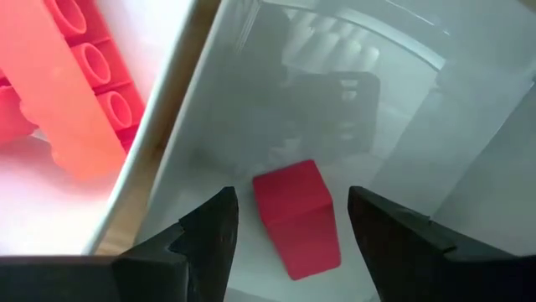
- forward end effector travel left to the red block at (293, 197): 0.9 centimeters
